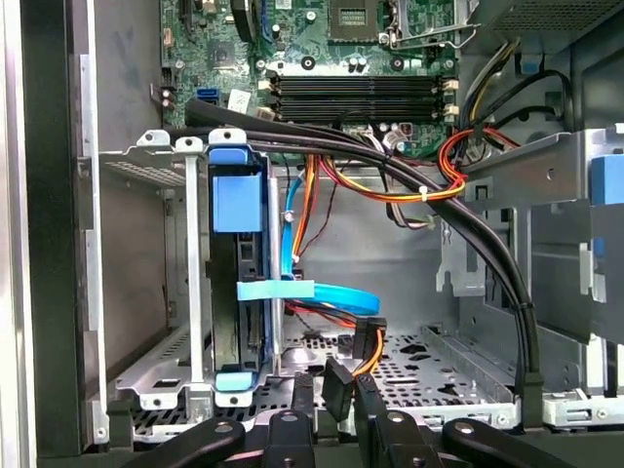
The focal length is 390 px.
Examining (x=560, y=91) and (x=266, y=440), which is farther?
(x=560, y=91)

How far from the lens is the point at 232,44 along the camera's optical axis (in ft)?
1.04

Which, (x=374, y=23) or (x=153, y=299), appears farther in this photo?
(x=374, y=23)

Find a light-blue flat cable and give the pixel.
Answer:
[322,293]

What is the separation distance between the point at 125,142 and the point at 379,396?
0.711 ft

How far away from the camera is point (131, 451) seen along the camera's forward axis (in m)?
0.17

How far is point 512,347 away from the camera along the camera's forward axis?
250 millimetres

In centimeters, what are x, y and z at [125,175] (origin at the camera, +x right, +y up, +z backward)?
(-11.9, 4.0, -24.3)

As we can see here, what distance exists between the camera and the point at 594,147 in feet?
0.60

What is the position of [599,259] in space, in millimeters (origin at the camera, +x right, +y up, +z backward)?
(130, -10, -173)

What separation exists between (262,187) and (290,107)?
148 mm

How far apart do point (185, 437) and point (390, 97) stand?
0.29 meters

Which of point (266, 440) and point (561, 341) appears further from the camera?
point (561, 341)

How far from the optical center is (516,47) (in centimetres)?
31.6

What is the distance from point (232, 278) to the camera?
186 millimetres

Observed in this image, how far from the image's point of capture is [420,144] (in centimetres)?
32.6

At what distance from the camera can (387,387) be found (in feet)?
0.74

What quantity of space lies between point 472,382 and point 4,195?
1.294 ft
